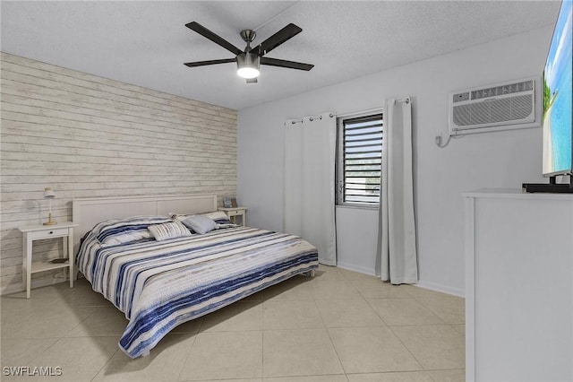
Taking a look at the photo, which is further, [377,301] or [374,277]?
[374,277]

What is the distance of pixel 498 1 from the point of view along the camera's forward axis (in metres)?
2.16

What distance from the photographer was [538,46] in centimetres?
252

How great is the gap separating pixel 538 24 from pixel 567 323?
2654mm

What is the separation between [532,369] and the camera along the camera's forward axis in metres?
1.14

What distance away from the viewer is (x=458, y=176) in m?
2.95

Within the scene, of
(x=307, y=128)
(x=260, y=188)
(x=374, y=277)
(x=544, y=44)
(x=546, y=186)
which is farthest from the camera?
(x=260, y=188)

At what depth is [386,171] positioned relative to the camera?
3414mm

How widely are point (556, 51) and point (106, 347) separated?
3.11 metres

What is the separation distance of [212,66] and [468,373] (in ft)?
11.6

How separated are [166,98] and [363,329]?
404 cm

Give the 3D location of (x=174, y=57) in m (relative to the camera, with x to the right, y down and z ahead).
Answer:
(-1.22, -1.45, 3.08)

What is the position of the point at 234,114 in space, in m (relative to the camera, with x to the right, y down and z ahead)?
(-0.97, -1.42, 5.25)

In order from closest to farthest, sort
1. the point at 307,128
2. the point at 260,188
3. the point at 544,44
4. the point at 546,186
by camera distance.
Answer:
the point at 546,186 → the point at 544,44 → the point at 307,128 → the point at 260,188

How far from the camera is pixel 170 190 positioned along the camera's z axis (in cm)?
439

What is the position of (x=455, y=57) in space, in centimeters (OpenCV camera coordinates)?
(175, -138, 295)

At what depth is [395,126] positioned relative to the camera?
10.9ft

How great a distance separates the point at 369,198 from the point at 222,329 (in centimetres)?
241

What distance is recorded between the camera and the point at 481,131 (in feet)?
9.14

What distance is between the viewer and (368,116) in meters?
3.74

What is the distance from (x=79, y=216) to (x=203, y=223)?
4.75 ft

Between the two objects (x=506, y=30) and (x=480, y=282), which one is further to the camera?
(x=506, y=30)
